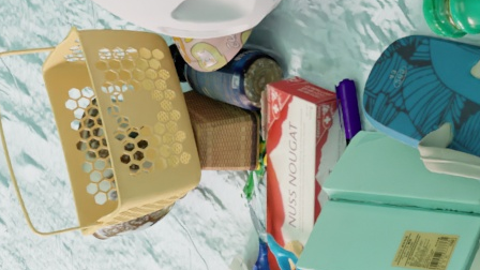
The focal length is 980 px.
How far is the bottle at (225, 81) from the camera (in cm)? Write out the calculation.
Edges: (192, 89), (280, 64)
Real size ≈ 9.1 cm
Size in the image = √((280 - 192)² + (89 - 64)²) = 91 px
Distance = focal length × real size / size in the image = 980 × 9.1 / 91 = 98.0 cm
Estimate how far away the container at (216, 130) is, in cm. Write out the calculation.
Edges: (203, 95), (203, 170)
Real size ≈ 7.6 cm
Size in the image = 170 - 95 = 75 px
Distance = focal length × real size / size in the image = 980 × 7.6 / 75 = 99.3 cm
